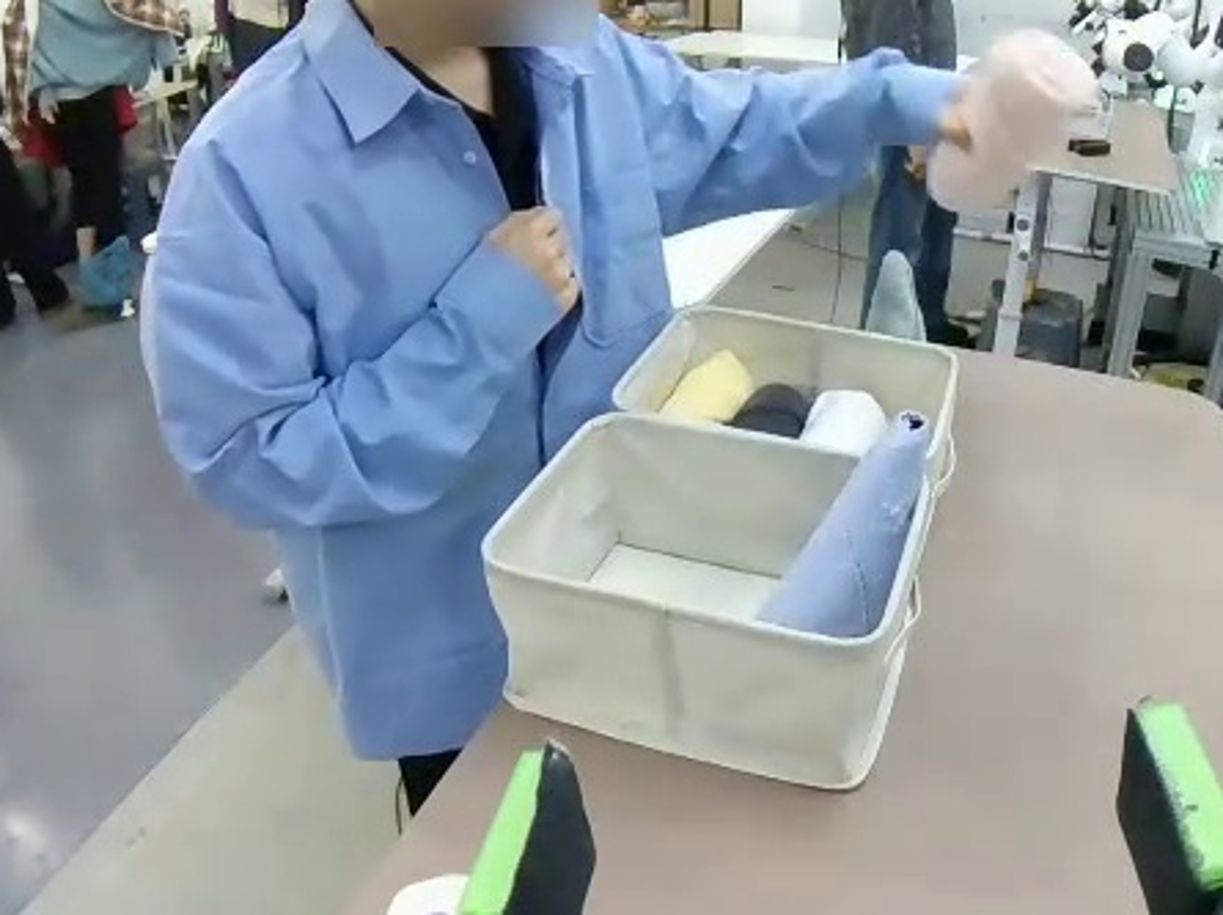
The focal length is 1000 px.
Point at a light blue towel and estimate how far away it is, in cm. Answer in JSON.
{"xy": [834, 592], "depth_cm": 68.2}
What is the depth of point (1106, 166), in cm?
240.3
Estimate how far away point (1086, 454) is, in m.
1.057
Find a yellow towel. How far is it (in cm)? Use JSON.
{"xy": [715, 386], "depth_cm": 98.3}
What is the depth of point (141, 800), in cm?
159.0
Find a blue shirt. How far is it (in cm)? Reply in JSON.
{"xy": [369, 377], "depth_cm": 67.5}
